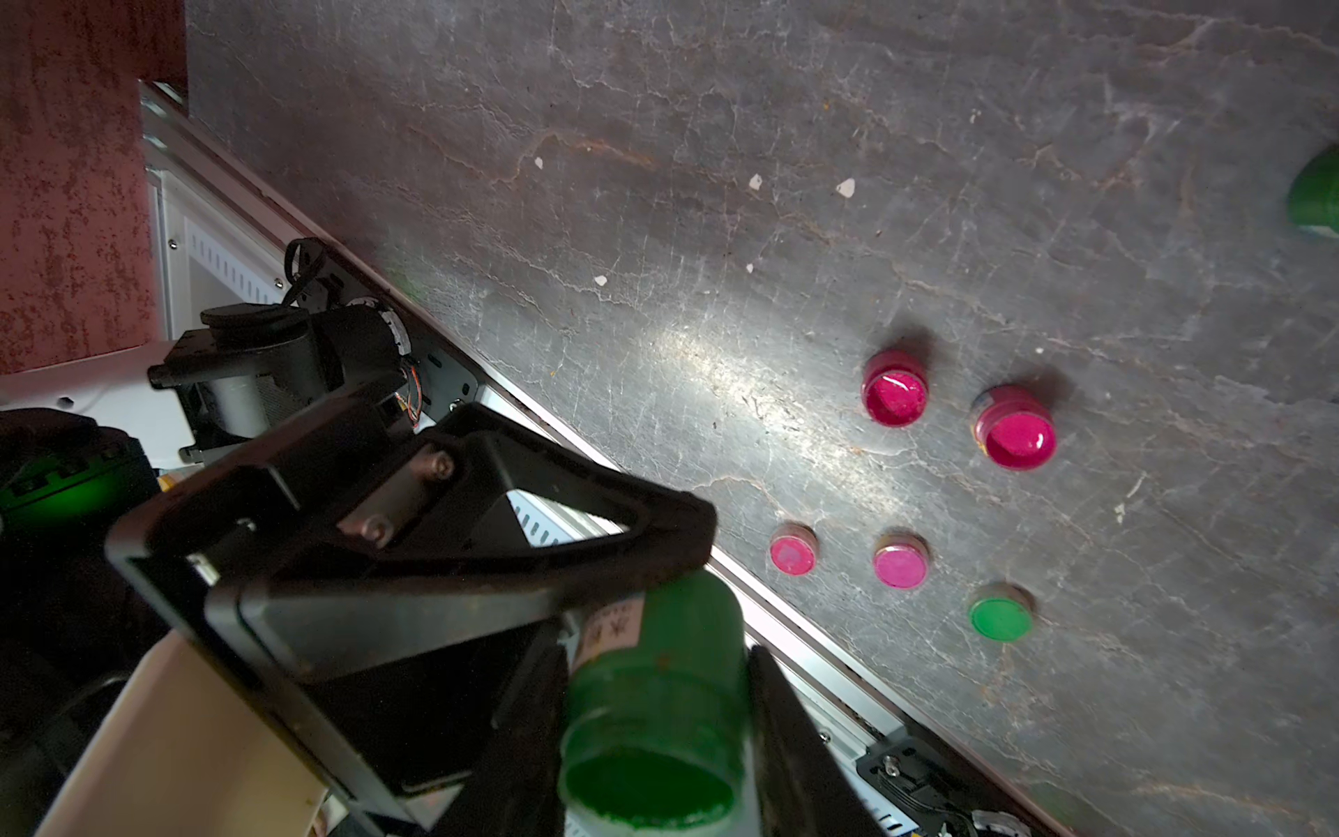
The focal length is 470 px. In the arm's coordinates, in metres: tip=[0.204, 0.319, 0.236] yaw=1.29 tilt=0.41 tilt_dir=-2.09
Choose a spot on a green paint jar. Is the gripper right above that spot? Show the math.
Green paint jar: at (652, 718)
Spot straight below the gripper: (664, 677)
Offset right in the picture: about 0.005 m (as if seen from straight overhead; perspective puts the point's pixel left of the landing spot)
Offset up in the picture: about 0.015 m (as if seen from straight overhead; perspective puts the point's pixel below the landing spot)
Picture right, in the arm's axes = (cos(yaw), sin(yaw)) = (cos(1.29), sin(1.29)) = (0.277, 0.961)
Picture up, in the arm's axes = (-sin(yaw), cos(yaw)) = (-0.961, 0.277)
Move = offset right * picture right + offset up * picture up = 0.005 * (0.277, 0.961) + 0.015 * (-0.961, 0.277) = (-0.013, 0.009) m
Goal = tip + move = (0.204, 0.319) + (-0.013, 0.009) = (0.191, 0.328) m
Length of the move = sqrt((-0.013)^2 + 0.009^2) = 0.016 m
Lined up (within 0.02 m)? 0.016 < 0.02, so yes
